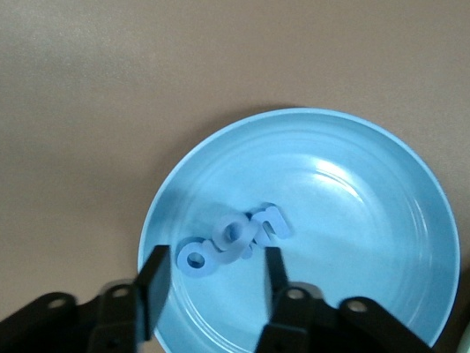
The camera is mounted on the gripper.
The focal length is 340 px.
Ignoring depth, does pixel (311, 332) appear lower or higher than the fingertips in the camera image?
lower
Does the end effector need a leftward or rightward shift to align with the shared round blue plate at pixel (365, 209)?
right
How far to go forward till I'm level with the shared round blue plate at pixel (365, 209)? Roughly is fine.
6 centimetres
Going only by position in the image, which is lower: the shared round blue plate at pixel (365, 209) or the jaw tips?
the jaw tips
